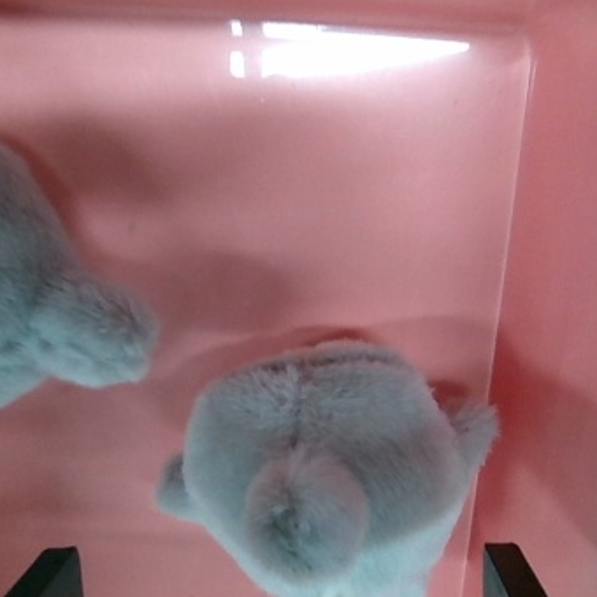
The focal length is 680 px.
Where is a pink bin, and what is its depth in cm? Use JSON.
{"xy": [441, 132], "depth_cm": 21.9}
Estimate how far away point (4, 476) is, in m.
0.257
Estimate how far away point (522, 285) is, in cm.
22.2
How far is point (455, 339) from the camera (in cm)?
24.4
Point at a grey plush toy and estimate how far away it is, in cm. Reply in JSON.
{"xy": [325, 469], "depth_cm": 17.2}
